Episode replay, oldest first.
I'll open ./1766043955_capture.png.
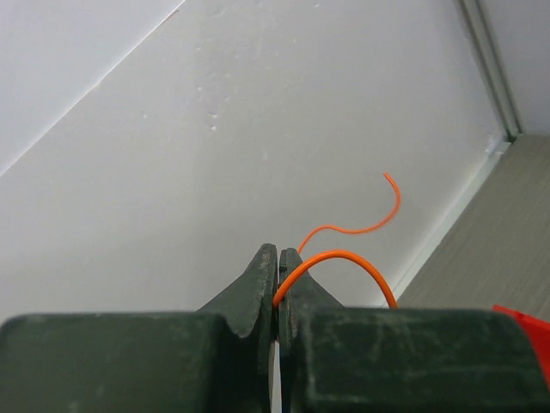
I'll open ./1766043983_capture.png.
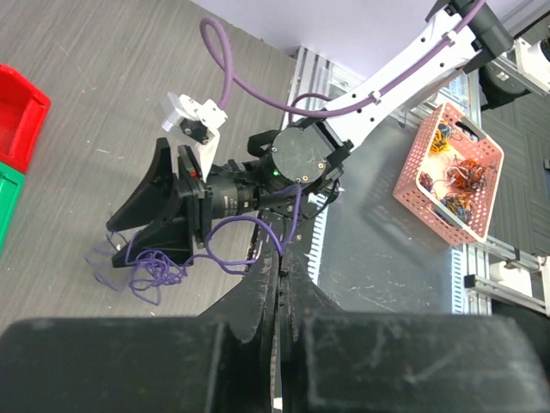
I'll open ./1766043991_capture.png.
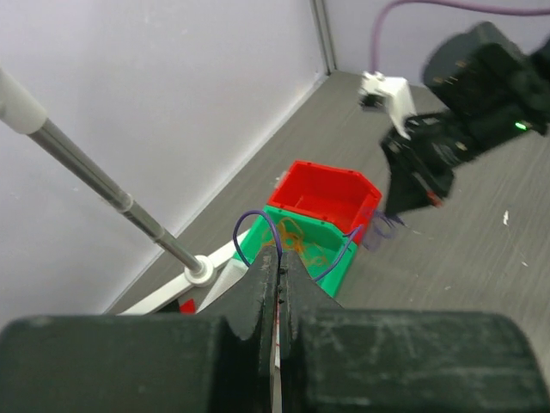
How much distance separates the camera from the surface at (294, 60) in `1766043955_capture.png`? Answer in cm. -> roughly 49.8 cm
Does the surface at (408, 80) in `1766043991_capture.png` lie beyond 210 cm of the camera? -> no
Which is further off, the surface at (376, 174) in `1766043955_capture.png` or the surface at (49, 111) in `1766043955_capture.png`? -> the surface at (376, 174) in `1766043955_capture.png`
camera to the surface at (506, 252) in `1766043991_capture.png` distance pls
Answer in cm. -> roughly 59.6 cm
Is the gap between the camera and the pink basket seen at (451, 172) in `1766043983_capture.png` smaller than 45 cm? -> no
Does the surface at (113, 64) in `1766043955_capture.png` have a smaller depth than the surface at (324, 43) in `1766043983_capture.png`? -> yes
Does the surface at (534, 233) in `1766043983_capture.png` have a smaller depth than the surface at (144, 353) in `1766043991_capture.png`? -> no
